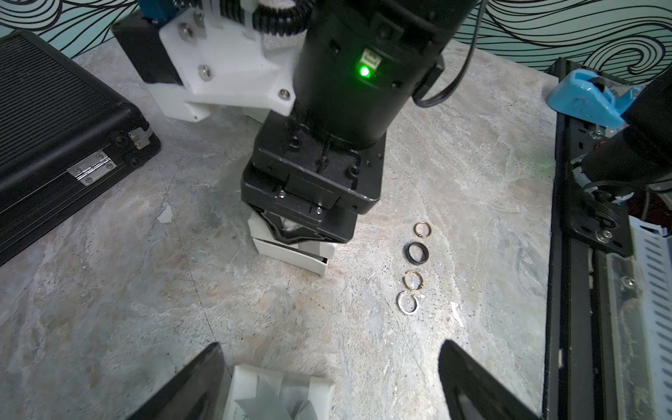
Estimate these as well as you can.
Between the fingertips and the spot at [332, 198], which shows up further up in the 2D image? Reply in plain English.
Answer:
The spot at [332, 198] is further up in the 2D image.
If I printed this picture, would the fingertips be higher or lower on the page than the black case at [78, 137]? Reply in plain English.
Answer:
The fingertips are lower in the picture.
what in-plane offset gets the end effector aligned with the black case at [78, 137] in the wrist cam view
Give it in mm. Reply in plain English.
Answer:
Needs 237mm left and 49mm up to point at the black case at [78, 137].
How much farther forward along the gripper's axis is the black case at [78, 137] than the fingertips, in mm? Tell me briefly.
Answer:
Something like 165mm.
